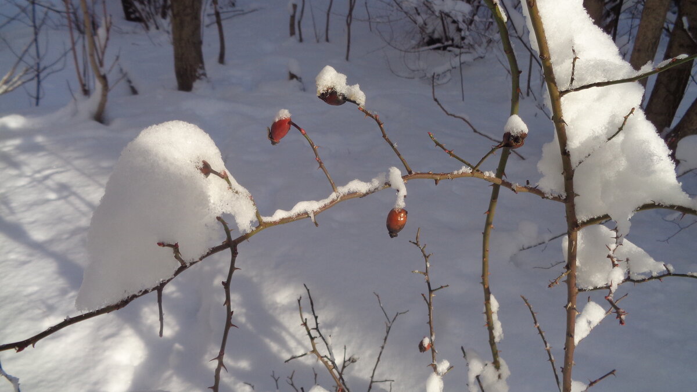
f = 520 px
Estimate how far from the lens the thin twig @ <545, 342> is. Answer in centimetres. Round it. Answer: 41
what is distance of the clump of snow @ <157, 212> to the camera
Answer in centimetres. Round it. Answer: 30
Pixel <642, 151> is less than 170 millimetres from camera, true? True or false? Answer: False
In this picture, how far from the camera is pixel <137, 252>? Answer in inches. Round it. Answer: 12
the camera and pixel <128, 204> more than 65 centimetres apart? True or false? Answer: False
